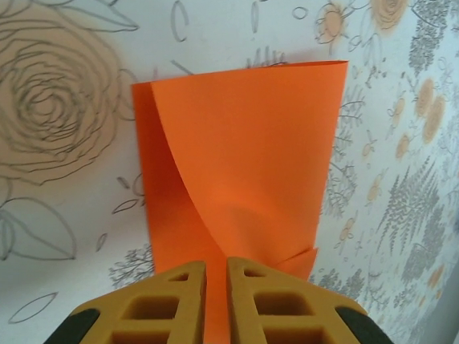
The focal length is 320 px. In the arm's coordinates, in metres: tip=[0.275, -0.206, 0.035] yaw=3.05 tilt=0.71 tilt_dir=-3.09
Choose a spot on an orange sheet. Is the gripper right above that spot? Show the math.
Orange sheet: at (235, 143)
Where the gripper would land: (171, 237)
Error right in the image ≈ 0.027 m
Error up in the image ≈ 0.030 m
Image right, in the arm's axes = (cos(yaw), sin(yaw)) = (cos(3.05), sin(3.05)) = (-0.996, 0.091)
Image up, in the arm's axes = (-sin(yaw), cos(yaw)) = (-0.091, -0.996)
Move = error right * image right + error up * image up = 0.027 * (-0.996, 0.091) + 0.030 * (-0.091, -0.996) = (-0.030, -0.027) m
Target = tip + move = (0.275, -0.206) + (-0.030, -0.027) = (0.245, -0.233) m
Distance to move = sqrt((-0.030)^2 + (-0.027)^2) = 0.040 m
Lined up (within 0.02 m)? 0.040 >= 0.02, so no
